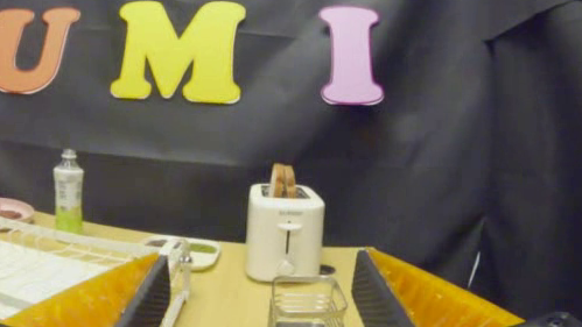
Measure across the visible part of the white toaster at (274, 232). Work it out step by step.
Physical span ≈ 12.4 cm
Endpoints: (246, 232), (322, 234)
Span in the image = √((322 - 246)² + (234 - 232)²) = 76 px
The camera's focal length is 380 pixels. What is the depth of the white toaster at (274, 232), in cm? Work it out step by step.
Distance = focal length × physical span / span in the image = 380 × 12.4 / 76 = 62.0 cm
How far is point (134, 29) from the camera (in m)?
0.96
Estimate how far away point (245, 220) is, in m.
0.91
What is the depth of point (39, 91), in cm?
92.2
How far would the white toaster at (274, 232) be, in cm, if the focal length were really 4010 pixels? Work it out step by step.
Distance = focal length × physical span / span in the image = 4010 × 12.4 / 76 = 654.3 cm
